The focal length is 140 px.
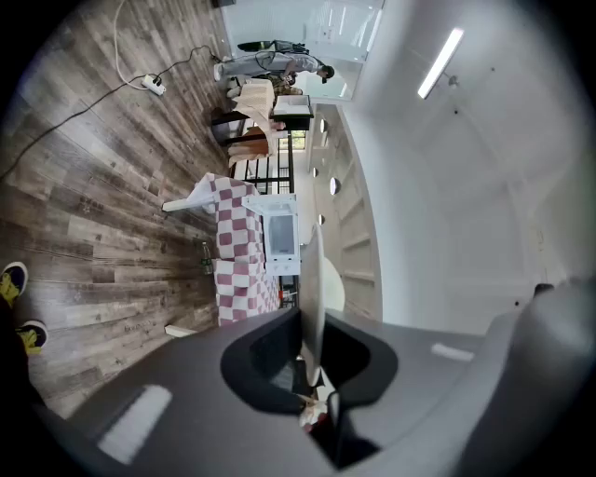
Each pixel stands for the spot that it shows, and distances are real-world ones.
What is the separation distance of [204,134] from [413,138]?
4.105 metres

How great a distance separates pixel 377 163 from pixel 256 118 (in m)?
2.160

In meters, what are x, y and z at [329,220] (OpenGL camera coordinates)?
(1.308, 0.804, -6.257)

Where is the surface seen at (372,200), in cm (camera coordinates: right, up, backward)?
(117.7, 60.5, -209.3)

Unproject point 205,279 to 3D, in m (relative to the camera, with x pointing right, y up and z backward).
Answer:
(-1.091, -0.472, -1.404)

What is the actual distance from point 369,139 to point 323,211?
4022 mm

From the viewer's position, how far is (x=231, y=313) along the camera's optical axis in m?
0.722

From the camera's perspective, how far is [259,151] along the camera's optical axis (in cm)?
191.8

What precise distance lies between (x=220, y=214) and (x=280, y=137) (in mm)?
1354

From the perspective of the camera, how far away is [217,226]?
80.2cm

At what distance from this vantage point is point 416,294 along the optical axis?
185.3 centimetres

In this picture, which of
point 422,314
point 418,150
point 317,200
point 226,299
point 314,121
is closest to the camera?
point 226,299

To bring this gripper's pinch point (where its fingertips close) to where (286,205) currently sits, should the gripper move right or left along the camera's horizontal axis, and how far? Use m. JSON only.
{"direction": "left", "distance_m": 0.081}

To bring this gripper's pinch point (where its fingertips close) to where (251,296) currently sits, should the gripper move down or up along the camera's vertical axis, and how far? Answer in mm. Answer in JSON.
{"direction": "down", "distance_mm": 282}

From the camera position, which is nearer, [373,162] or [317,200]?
[373,162]

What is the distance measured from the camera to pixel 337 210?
20.537 feet

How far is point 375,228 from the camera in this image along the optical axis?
2.015 m

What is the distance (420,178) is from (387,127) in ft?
4.774

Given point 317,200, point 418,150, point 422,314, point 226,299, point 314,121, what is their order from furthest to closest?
1. point 317,200
2. point 314,121
3. point 418,150
4. point 422,314
5. point 226,299

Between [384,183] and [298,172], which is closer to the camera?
[384,183]

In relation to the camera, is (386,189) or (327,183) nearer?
(386,189)

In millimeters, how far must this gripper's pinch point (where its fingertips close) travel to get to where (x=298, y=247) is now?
942

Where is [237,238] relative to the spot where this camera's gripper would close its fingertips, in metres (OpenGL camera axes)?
(-0.381, 0.048, -0.676)

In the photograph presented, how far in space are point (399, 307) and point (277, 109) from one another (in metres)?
3.211

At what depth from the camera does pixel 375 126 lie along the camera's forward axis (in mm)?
2445

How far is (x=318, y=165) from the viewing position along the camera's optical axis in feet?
18.889

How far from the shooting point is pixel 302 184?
624.9 centimetres
